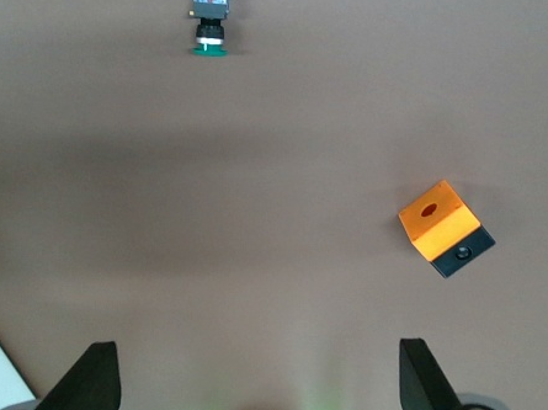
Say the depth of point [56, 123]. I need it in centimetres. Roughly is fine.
56 cm.
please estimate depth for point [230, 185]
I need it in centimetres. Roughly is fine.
59 cm.
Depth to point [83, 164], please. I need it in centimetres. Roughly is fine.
58 cm.
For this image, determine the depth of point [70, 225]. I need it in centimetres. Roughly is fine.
62 cm.
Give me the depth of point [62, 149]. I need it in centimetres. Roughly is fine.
57 cm.
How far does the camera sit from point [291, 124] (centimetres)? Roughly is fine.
55 cm.
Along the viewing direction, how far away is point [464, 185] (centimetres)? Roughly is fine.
58 cm.
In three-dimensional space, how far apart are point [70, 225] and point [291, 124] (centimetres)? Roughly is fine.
31 cm.
